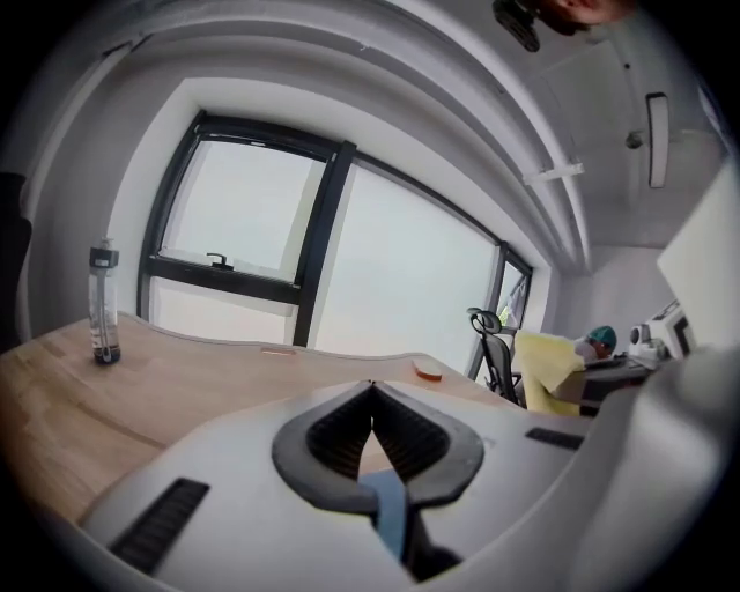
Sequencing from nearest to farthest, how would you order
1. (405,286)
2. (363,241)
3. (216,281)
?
1. (216,281)
2. (363,241)
3. (405,286)

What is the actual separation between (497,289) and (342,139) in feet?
5.961

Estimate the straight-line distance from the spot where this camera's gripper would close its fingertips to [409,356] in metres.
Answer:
0.712

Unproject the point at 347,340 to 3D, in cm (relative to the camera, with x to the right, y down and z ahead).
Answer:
(-14.1, 28.1, 106.1)

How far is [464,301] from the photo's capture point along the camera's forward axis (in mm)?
1409

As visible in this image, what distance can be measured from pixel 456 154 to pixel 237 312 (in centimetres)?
149.5

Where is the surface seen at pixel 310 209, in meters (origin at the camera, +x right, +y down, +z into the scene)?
(-0.324, -0.466, 0.866)

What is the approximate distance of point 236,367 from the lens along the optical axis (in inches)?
14.51

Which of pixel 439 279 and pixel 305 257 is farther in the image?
pixel 439 279

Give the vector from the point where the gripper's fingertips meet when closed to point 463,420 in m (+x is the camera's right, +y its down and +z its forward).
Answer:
(0.028, -0.005, -0.056)

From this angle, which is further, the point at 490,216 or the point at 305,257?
the point at 490,216

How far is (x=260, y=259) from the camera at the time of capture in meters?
0.826

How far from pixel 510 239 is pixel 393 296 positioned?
55.21 inches

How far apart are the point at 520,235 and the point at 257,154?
2.069 meters

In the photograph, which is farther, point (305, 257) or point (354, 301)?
point (354, 301)

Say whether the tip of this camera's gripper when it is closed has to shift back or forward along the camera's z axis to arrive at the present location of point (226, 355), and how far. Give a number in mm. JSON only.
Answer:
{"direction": "forward", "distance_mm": 288}

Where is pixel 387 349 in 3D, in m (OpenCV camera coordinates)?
(0.123, 0.378, 1.176)

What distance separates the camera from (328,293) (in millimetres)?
988

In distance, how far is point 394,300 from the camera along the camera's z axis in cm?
114.6

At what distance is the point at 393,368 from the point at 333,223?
2.626 ft

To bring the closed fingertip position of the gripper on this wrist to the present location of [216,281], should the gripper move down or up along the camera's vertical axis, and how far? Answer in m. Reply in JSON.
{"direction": "up", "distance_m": 0.123}

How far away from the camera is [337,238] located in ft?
3.125

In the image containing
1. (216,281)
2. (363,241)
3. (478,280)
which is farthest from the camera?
(478,280)

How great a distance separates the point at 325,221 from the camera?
836mm

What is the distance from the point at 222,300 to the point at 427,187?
56.73 inches

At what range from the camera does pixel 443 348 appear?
54.39 inches

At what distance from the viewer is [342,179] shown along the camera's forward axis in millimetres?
834
